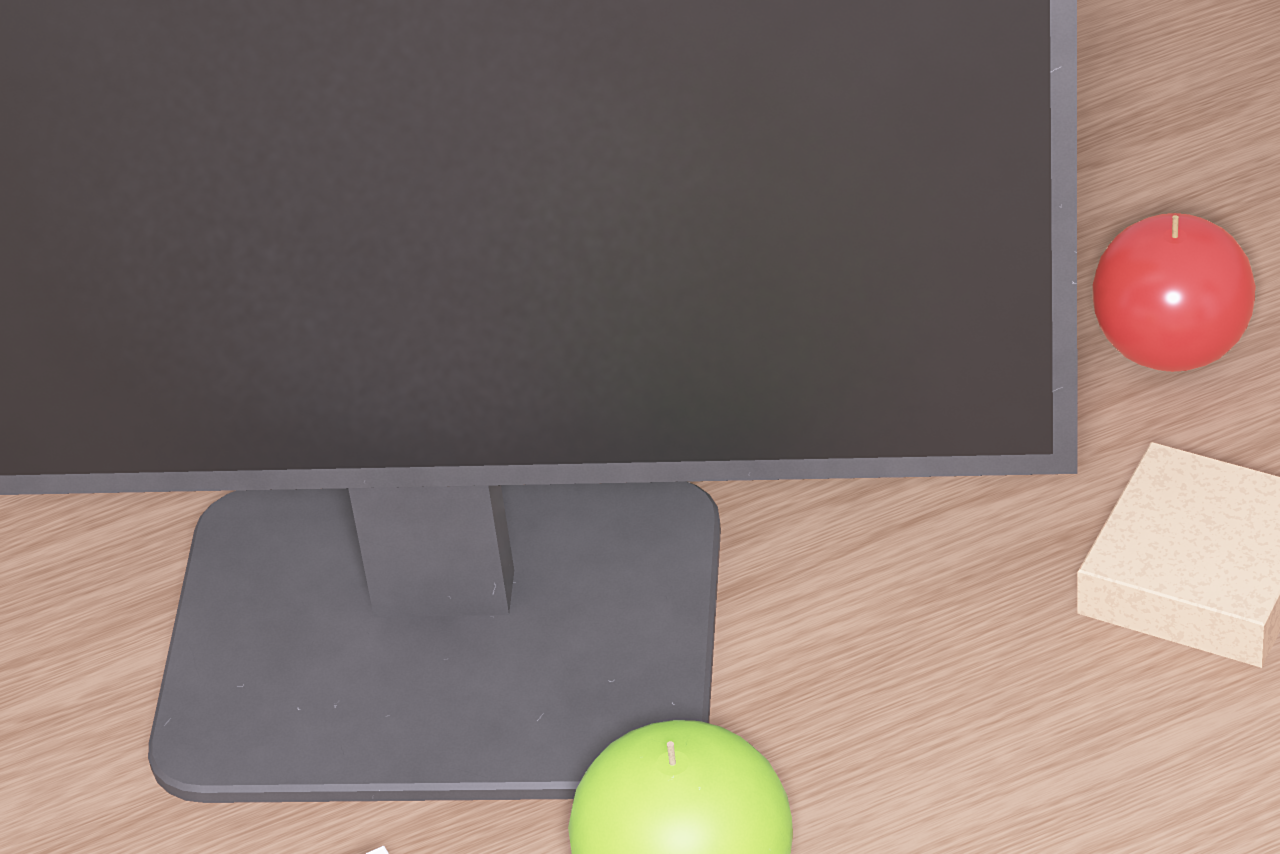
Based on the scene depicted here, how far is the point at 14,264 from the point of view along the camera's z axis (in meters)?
1.281

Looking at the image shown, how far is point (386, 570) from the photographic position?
4.576 feet

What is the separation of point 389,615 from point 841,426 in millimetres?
217

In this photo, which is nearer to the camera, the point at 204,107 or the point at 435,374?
the point at 204,107

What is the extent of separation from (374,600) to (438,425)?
0.370 ft

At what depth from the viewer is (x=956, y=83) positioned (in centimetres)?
119.8

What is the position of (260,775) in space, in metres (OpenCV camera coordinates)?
(-0.147, 0.135, 1.357)

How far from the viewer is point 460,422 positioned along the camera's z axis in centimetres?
132.2

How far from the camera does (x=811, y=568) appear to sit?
4.681ft

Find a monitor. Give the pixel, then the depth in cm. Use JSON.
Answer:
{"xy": [510, 328], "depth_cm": 128.8}

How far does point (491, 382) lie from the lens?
1.307 m

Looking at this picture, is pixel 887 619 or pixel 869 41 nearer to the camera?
pixel 869 41

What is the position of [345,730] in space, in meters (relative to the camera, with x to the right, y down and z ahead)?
(-0.115, 0.119, 1.370)

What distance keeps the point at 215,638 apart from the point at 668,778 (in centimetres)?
24.6

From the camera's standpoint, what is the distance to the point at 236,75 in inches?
47.82

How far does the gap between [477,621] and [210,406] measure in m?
0.154

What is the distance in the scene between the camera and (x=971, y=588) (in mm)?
1411

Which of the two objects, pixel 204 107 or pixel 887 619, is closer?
pixel 204 107
